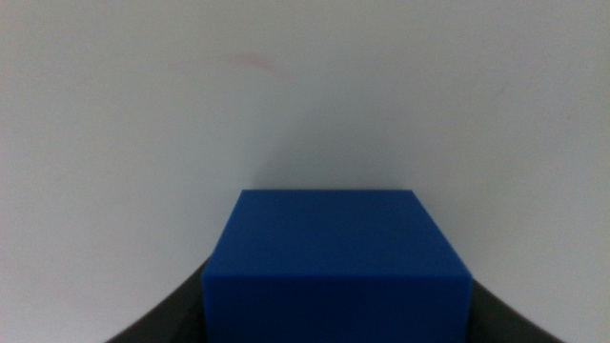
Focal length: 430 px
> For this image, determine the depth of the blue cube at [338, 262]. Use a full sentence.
The estimated depth of the blue cube at [338, 262] from the camera is 8.8 cm.
